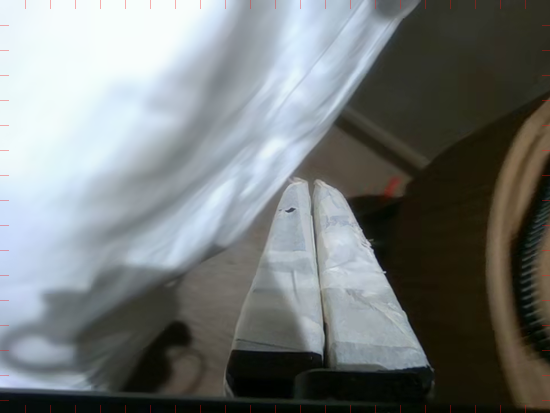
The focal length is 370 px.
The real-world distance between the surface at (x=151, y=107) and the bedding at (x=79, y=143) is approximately 3.2 cm.
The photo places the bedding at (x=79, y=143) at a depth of 15.2 cm.
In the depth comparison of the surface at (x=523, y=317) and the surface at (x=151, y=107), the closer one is the surface at (x=151, y=107).
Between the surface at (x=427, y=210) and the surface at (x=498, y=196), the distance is 9.0 cm.
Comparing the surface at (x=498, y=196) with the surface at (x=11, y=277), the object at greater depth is the surface at (x=498, y=196).
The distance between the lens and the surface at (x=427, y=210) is 35.6 cm.
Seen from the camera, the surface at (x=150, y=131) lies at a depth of 16.5 cm.
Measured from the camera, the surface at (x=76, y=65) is 14.7 cm away.
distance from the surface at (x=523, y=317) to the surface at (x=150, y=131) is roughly 26.0 cm
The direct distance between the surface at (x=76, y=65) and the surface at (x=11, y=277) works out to 9.0 cm.
